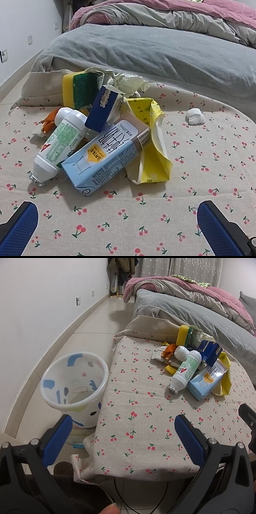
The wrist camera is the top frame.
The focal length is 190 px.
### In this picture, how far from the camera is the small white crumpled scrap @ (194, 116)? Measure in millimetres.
approx. 362mm

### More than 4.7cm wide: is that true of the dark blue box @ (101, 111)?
nope

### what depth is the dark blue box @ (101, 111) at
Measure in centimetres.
approx. 23.2cm

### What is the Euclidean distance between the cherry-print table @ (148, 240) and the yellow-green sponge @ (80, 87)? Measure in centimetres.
approx. 24.9cm

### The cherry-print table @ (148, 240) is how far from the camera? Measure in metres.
approx. 0.206m

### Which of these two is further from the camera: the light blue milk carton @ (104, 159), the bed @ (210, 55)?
the bed

